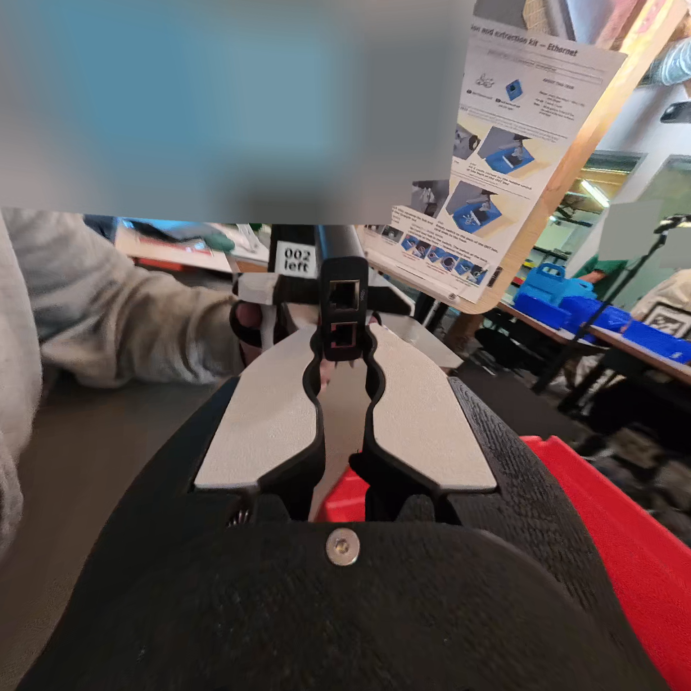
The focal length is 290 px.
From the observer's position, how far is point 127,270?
0.296m

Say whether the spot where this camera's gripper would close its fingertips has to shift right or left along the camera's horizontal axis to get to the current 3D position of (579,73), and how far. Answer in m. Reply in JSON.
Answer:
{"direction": "right", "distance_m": 0.373}

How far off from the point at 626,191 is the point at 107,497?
4.557 m

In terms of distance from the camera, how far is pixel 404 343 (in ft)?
0.366

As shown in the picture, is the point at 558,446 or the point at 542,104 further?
the point at 542,104

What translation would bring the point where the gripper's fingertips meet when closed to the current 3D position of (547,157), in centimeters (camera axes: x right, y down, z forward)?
(36.0, -32.6, 37.1)

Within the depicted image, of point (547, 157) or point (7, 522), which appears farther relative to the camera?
point (547, 157)

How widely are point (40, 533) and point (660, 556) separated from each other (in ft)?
1.601

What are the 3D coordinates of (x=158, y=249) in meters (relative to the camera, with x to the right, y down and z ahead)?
(-0.330, -0.168, 0.511)

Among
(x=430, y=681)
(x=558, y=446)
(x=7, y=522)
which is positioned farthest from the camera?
(x=558, y=446)

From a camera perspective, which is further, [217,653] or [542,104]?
[542,104]

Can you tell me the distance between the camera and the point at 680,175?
2838mm

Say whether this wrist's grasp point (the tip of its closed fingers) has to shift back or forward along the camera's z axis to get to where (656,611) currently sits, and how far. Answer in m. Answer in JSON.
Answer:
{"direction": "forward", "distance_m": 0.111}

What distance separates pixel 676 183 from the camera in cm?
286.9

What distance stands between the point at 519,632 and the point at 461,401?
0.169 ft

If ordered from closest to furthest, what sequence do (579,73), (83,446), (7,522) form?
(7,522), (83,446), (579,73)

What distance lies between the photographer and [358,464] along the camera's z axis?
0.700ft

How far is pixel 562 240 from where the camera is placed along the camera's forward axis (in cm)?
405.5

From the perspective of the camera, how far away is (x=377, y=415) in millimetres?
80

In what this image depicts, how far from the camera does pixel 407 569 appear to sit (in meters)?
0.047

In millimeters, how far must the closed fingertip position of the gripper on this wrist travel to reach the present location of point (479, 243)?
500

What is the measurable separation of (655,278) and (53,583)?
13.861ft

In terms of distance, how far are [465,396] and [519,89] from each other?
0.676 meters

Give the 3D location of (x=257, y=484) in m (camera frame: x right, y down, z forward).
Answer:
(-0.019, 0.031, 0.064)

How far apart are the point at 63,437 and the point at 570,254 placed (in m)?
4.548

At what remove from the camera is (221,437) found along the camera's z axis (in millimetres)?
74

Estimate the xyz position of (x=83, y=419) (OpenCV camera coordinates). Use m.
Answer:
(-0.235, 0.066, 0.260)
